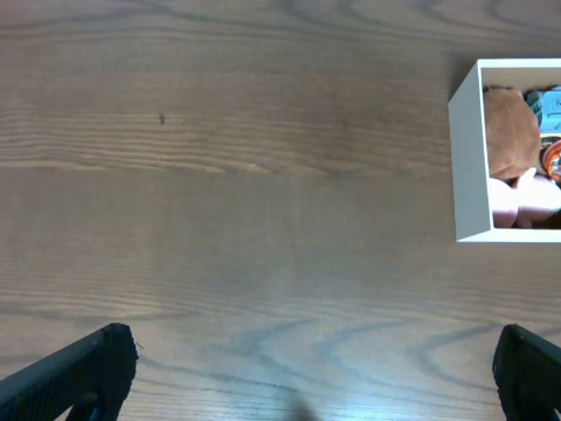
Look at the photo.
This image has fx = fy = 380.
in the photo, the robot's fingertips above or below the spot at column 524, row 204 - below
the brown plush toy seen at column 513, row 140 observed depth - 41.0 centimeters
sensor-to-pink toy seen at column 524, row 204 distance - 43.1 centimeters
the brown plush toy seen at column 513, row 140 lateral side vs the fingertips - right
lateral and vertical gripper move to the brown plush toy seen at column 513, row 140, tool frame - 22.4 centimeters right; 4.0 centimeters down
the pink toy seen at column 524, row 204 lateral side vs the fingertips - right
